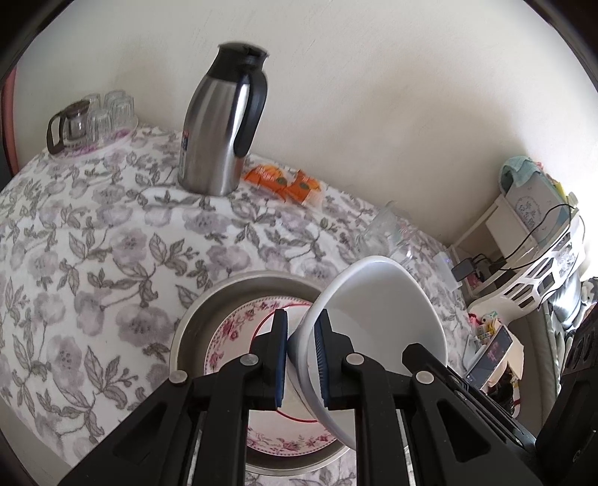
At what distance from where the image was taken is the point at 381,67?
0.35m

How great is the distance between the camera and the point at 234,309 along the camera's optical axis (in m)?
0.23

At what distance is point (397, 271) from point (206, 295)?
0.599 feet

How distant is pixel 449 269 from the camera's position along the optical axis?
53.2cm

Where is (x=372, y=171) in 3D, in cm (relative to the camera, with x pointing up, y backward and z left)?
(23.0, -56.6, -20.1)

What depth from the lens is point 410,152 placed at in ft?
1.66

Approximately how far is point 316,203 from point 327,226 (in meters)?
0.05

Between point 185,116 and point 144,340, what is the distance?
1.091 feet

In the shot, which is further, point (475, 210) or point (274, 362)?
point (475, 210)

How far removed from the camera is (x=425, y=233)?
0.69 meters

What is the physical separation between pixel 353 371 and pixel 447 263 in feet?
2.02

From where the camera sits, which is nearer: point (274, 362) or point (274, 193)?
point (274, 362)

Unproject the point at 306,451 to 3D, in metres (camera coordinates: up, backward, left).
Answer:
(-0.191, -0.166, -0.008)

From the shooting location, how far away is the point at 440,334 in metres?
0.13

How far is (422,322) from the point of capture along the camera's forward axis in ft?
0.47

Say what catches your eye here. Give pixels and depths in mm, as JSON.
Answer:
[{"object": "steel thermos jug", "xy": [221, 123], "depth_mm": 290}, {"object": "grey metal pan", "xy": [209, 303], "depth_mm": 223}, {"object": "floral plate", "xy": [239, 329], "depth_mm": 235}, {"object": "large white bowl", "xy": [378, 318], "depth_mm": 160}]

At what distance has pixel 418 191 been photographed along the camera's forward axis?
58.8 cm

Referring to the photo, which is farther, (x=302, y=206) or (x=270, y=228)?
(x=302, y=206)
